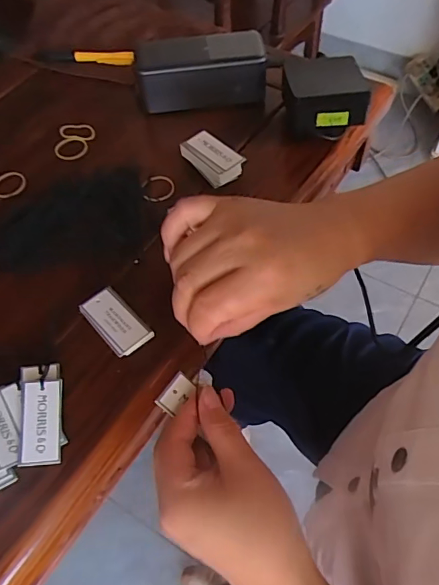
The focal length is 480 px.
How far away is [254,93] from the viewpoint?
50.6cm

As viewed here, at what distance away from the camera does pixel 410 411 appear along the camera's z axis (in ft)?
0.82

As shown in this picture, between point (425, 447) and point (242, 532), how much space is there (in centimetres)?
10.0

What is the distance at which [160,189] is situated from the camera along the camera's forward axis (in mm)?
448

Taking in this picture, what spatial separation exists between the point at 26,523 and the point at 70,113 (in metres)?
0.41

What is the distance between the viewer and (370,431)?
1.205ft

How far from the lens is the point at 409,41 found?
170.4 centimetres

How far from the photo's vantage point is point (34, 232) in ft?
1.35

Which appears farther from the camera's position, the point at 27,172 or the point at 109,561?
the point at 109,561

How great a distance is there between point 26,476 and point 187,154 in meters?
0.31

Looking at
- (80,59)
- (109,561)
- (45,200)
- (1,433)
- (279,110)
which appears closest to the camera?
(1,433)

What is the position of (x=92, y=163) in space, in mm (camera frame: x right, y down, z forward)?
(-125, -126, 474)

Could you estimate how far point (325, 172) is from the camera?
0.46 metres

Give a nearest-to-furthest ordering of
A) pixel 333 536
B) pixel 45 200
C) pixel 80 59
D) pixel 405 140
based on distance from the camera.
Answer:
pixel 333 536 < pixel 45 200 < pixel 80 59 < pixel 405 140

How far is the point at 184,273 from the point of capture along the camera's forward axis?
0.897 ft

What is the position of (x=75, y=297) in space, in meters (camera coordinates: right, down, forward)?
(-0.115, 0.004, 0.382)

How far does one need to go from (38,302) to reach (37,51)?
352 mm

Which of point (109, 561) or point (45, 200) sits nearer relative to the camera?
point (45, 200)

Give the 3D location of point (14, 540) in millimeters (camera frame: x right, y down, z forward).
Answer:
(-127, 153, 288)

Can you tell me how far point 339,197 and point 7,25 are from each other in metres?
0.61

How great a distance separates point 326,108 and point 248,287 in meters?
0.26

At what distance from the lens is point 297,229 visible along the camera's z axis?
27.6cm

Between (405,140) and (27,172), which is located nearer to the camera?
(27,172)
